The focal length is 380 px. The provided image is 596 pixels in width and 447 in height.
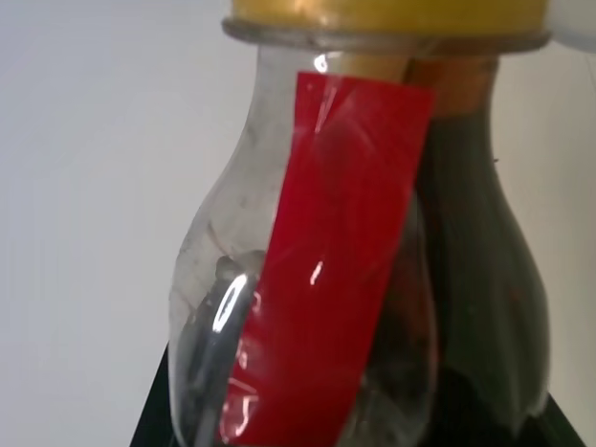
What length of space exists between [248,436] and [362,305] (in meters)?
0.027

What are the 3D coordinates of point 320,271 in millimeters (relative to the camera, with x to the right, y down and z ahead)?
(4, 8, 65)

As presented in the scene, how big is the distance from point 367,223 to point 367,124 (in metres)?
0.043

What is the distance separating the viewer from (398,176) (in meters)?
0.103

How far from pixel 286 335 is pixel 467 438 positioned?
0.031 m

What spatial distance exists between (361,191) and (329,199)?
11mm

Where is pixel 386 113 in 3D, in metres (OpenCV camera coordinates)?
(0.027, -0.034, 0.115)

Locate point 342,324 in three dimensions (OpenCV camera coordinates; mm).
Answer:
(7, 16, 61)

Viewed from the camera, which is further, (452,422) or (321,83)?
(321,83)

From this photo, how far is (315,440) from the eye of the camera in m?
0.053

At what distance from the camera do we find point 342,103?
4.74 inches

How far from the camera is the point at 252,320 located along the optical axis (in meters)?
0.060

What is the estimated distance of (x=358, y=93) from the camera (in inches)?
4.88

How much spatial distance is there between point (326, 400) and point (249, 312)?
0.018 metres

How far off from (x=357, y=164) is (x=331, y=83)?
5.4cm

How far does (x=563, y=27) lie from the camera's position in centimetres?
22.2

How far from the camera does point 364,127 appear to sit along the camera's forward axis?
0.353 feet

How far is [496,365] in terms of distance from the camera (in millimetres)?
96

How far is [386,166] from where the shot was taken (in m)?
0.101

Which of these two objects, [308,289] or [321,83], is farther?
[321,83]
